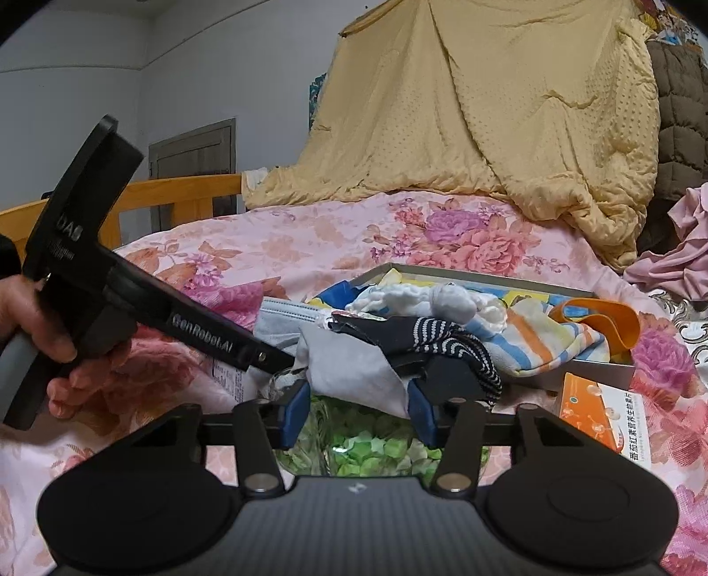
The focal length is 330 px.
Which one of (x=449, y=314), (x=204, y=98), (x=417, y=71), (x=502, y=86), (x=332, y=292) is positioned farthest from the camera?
(x=204, y=98)

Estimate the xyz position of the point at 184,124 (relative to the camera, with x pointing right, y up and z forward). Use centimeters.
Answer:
(-107.1, 112.0, 157.3)

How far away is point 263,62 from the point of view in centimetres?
124.8

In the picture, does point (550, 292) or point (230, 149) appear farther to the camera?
point (230, 149)

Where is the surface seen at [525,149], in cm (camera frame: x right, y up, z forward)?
(44.5, 42.4, 72.2)

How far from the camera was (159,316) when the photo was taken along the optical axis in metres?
0.13

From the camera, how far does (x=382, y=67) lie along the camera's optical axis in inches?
38.11

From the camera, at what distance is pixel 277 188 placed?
824 millimetres

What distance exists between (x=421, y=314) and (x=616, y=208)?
603mm

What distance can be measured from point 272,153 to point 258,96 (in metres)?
0.33

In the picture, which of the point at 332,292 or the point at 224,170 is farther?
the point at 224,170

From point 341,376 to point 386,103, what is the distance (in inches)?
40.59

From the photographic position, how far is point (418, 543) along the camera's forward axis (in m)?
0.04

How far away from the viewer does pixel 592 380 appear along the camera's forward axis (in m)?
0.22

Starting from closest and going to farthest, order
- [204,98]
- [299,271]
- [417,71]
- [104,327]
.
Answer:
[104,327], [299,271], [417,71], [204,98]

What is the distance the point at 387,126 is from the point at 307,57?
0.75 metres

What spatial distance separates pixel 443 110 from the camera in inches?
32.85

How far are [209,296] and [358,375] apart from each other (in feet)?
0.85

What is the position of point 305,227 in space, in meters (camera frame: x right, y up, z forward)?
(-0.105, 0.158, 0.627)

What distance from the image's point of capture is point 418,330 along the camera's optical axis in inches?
7.52

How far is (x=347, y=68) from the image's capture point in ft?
3.40

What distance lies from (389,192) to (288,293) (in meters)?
0.47

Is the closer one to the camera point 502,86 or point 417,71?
point 502,86
